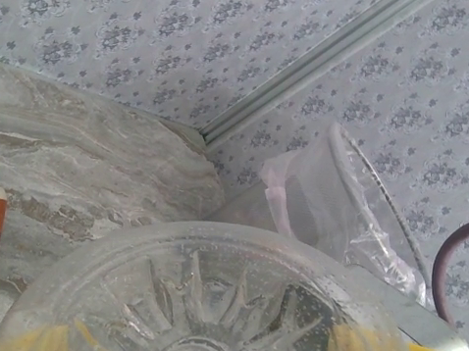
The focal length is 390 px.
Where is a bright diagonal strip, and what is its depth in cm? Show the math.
Position in the image: (337, 50)
Edges: (327, 38), (342, 60)
Apparent span = sqrt((342 - 327)^2 + (60 - 38)^2) = 27 px
True span ≈ 5.1 cm
Distance from the camera = focal length * true span / apparent span = 390 * 5.1 / 27 = 73.7 cm
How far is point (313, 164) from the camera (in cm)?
47.1
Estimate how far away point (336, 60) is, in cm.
74.6
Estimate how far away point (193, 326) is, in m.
0.076
